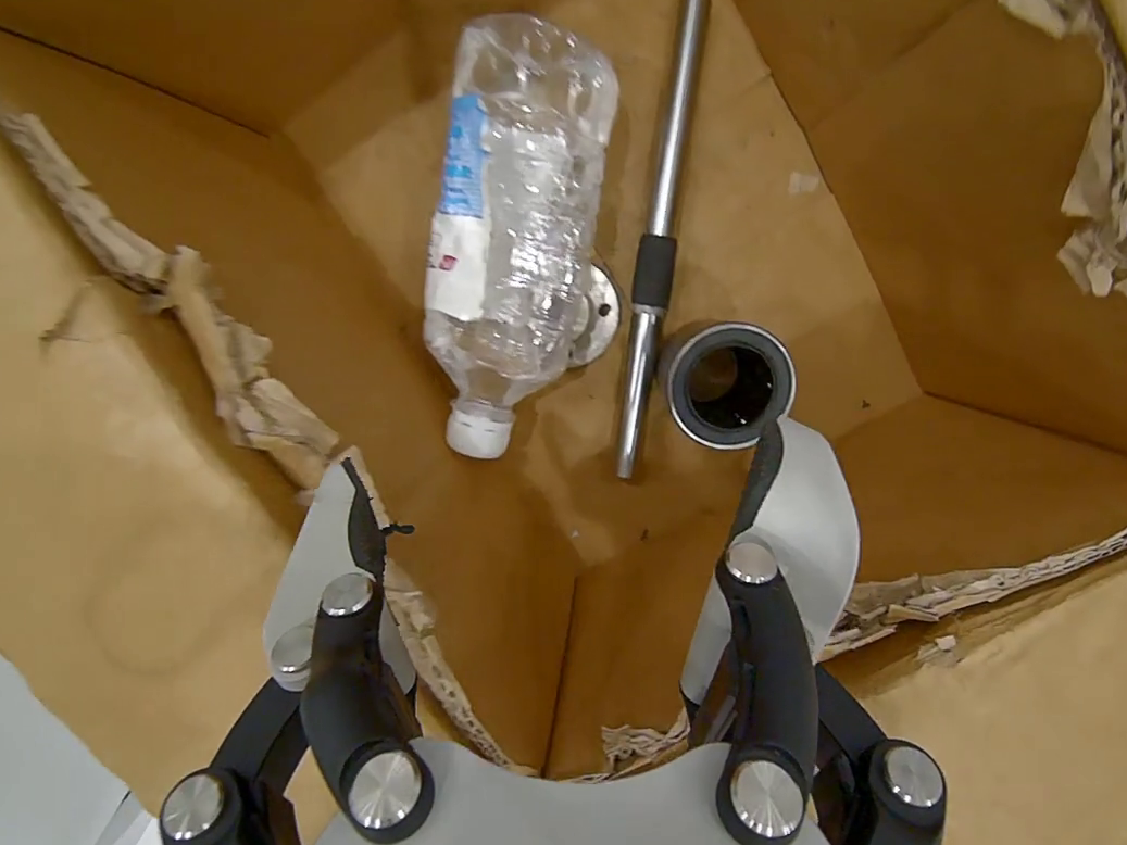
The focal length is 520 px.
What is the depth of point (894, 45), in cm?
14.7
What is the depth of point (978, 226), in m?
0.161
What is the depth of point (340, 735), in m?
0.068
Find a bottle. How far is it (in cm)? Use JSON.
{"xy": [531, 89], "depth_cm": 19.7}
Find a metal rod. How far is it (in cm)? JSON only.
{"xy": [652, 285], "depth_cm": 24.8}
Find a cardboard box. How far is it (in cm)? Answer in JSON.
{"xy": [927, 185], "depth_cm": 17.4}
